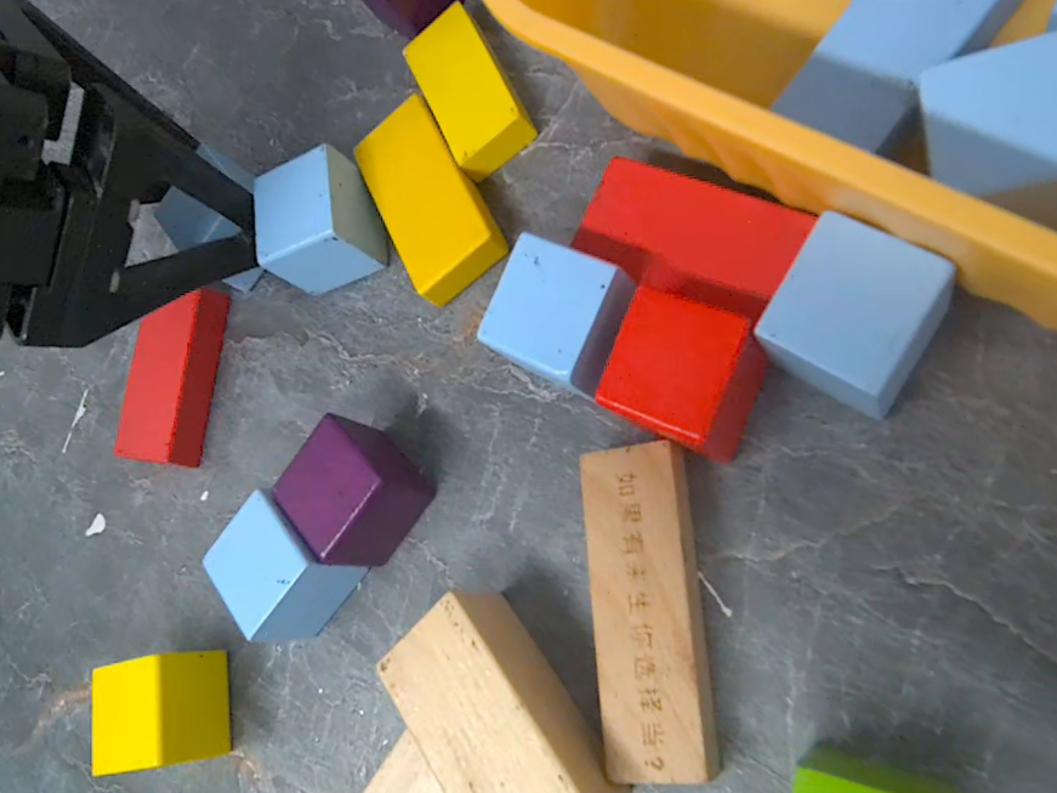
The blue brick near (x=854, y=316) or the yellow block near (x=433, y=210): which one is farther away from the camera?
yellow block
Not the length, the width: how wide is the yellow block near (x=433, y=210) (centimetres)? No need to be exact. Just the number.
3
